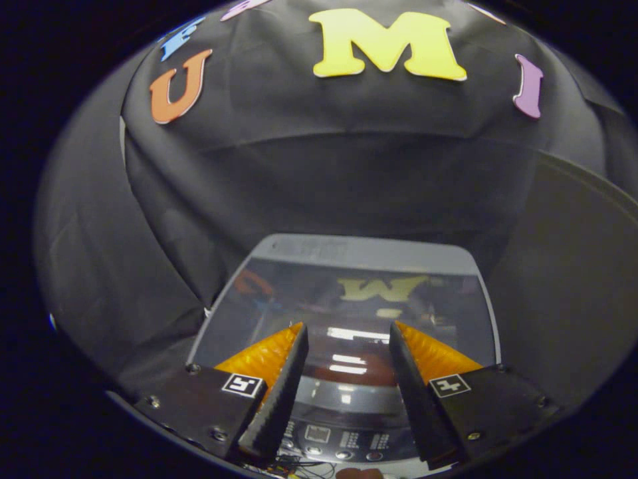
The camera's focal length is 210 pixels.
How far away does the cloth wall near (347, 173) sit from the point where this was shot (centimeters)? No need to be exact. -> 55 centimeters
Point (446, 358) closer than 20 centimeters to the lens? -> Yes
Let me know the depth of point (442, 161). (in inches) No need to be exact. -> 18 inches
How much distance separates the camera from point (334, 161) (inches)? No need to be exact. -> 21 inches
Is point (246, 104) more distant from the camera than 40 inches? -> No
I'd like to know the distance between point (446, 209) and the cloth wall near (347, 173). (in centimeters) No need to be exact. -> 32 centimeters
